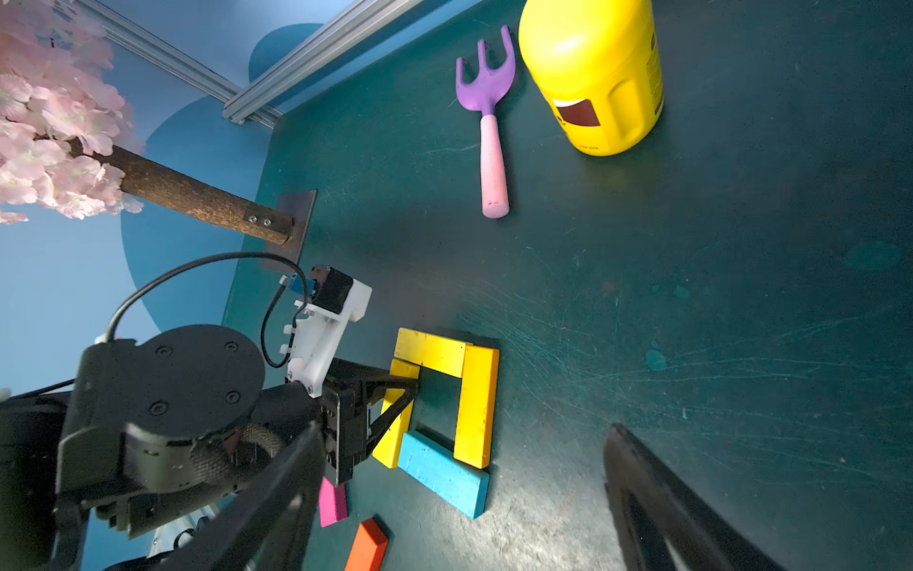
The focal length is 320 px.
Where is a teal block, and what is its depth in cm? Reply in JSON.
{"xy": [454, 480], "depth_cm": 26.8}
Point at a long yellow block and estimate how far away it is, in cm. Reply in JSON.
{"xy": [426, 349], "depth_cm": 32.1}
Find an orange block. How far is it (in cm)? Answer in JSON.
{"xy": [369, 548], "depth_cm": 30.6}
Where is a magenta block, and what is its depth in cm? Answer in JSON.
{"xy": [334, 508], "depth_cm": 34.5}
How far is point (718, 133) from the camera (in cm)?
22.6
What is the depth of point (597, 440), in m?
0.227
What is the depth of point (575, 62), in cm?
18.3
